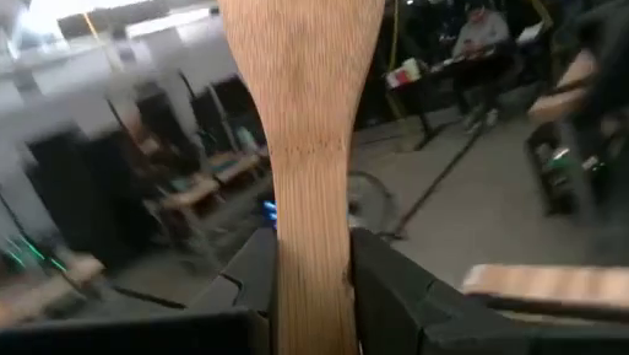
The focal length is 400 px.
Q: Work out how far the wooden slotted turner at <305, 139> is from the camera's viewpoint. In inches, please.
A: Depth: 3.8 in.
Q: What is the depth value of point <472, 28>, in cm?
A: It's 433.4 cm away.
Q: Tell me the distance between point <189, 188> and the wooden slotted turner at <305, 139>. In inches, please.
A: Roughly 141.6 in in a straight line.
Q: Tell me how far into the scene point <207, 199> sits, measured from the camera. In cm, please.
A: Point <207, 199> sits about 355.7 cm away.
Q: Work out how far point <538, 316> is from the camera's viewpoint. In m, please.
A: I'd say 0.681 m.
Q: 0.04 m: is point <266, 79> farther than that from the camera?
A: yes
